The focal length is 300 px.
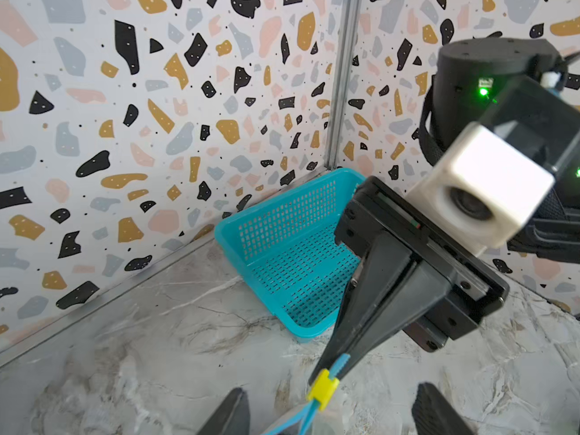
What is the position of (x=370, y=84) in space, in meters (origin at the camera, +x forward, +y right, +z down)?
(0.746, 0.206, -0.309)

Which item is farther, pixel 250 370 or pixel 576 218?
pixel 250 370

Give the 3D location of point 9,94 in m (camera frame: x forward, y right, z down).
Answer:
(0.394, -0.310, -0.129)

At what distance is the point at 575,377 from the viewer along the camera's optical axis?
1.494 ft

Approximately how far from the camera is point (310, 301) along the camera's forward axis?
55.6 cm

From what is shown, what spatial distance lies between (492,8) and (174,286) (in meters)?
0.76

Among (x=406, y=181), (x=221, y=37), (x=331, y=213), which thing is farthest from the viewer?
(x=406, y=181)

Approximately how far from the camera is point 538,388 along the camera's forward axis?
44.4 centimetres

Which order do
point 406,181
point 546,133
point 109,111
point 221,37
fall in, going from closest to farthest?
1. point 546,133
2. point 109,111
3. point 221,37
4. point 406,181

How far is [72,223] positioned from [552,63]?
593 millimetres

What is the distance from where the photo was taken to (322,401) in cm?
12.7

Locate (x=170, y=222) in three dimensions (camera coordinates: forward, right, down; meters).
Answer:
(0.629, -0.229, 0.012)

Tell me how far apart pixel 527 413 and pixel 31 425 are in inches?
28.03

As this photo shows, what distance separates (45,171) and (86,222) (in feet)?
0.31

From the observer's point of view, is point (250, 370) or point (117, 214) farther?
point (117, 214)

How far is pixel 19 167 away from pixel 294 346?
1.432 ft

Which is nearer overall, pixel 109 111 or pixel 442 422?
pixel 442 422

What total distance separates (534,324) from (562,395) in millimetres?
128

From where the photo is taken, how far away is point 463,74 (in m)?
0.17

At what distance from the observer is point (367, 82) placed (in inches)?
29.58

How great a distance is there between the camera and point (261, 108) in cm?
65.8

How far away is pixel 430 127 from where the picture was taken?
0.668 feet

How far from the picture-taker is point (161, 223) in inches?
24.26
